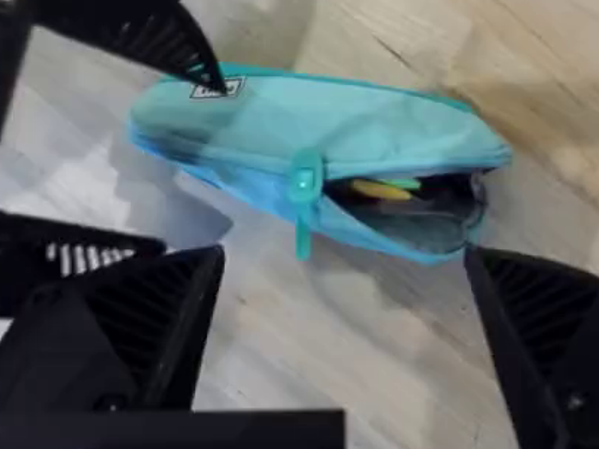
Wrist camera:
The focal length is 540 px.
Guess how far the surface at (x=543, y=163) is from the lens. 13.6 in
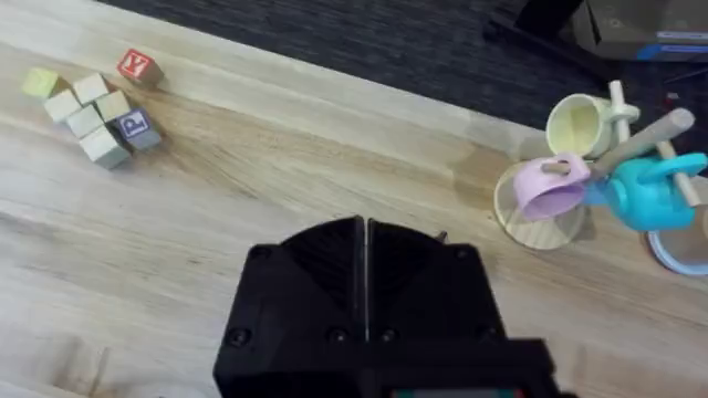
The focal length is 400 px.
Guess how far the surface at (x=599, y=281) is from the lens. 17.2 in
